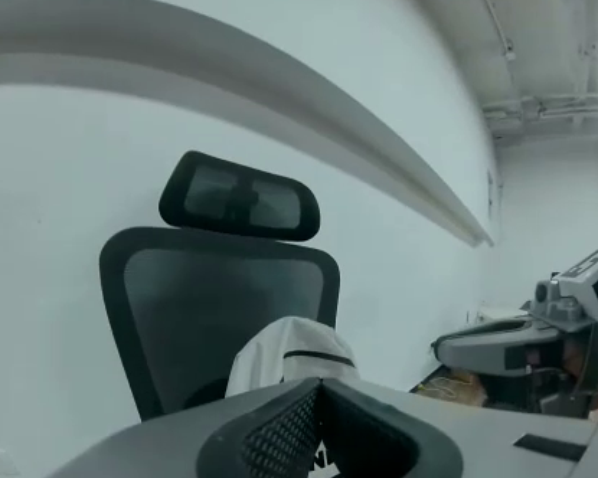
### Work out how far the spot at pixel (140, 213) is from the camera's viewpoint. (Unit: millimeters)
About 418 millimeters.

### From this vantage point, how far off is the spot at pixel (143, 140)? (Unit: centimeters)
About 41.9 centimeters.

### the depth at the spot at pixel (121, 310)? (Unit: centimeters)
About 29.6 centimeters.

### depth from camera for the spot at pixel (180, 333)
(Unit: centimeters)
About 34.2 centimeters.

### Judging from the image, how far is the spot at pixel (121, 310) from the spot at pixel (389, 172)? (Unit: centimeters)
About 106.4 centimeters.

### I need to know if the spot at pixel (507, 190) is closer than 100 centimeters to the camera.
Nope.

